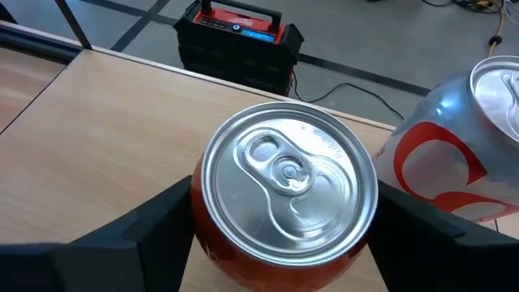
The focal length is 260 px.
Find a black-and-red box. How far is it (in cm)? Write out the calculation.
Pixel: (236, 36)
Endpoints: (173, 24), (299, 58)
Span in the image = sqrt((299 - 173)^2 + (58 - 24)^2) = 131 px
Physical span ≈ 55.9 cm
Distance = focal length * physical span / span in the image = 260 * 55.9 / 131 = 110.9 cm
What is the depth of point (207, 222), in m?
0.081
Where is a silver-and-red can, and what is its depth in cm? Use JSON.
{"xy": [454, 154], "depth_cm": 10.9}
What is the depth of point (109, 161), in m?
0.212
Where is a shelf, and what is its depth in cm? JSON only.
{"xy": [98, 130], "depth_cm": 22.6}
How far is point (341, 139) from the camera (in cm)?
9.4
